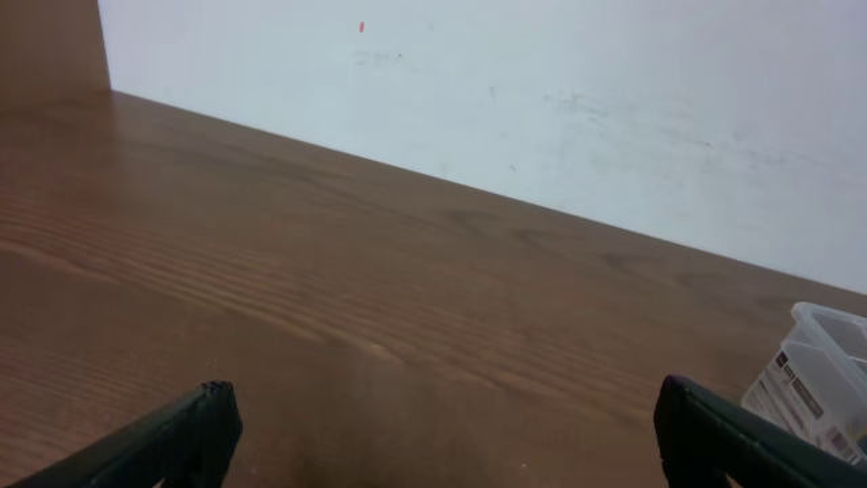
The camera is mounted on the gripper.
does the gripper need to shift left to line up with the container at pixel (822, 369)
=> No
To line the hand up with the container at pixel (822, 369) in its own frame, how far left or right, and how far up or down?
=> Right: 10.1 inches, down: 5.1 inches
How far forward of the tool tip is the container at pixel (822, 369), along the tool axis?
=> 6.0 inches
